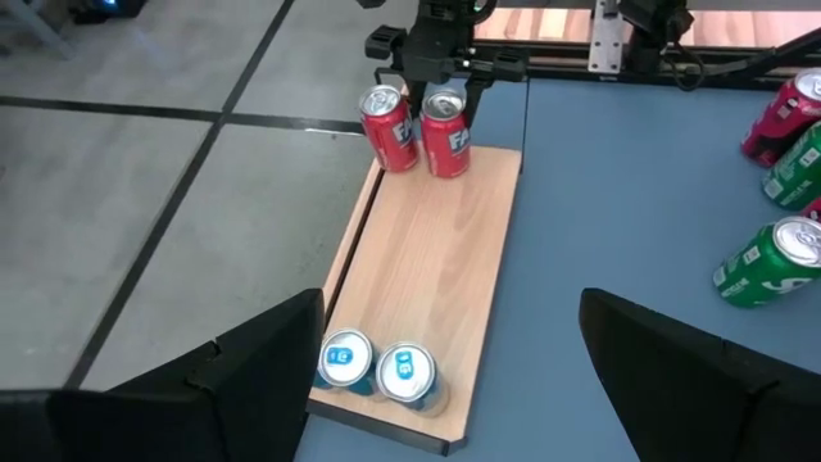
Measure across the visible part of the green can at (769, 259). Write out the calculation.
Actual span ≈ 6.9 cm
Endpoints: (758, 233), (785, 293)
Apparent span = √((785 - 758)² + (293 - 233)²) = 66 px
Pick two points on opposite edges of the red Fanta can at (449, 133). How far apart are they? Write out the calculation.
Actual span ≈ 5.9 cm
Endpoints: (422, 135), (468, 132)
Apparent span = √((468 - 422)² + (135 - 132)²) = 46 px
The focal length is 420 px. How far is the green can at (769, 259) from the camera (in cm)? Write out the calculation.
Depth = focal length × actual span / apparent span = 420 × 6.9 / 66 = 43.9 cm
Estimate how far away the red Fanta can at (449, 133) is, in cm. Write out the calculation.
Depth = focal length × actual span / apparent span = 420 × 5.9 / 46 = 53.9 cm
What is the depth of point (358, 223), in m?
0.627
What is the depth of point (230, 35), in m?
2.380
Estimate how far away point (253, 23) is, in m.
2.394
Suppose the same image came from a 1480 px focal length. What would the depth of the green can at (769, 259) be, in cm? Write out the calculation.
Depth = focal length × actual span / apparent span = 1480 × 6.9 / 66 = 154.7 cm
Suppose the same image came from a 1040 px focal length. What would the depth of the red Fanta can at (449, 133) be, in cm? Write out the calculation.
Depth = focal length × actual span / apparent span = 1040 × 5.9 / 46 = 133.4 cm
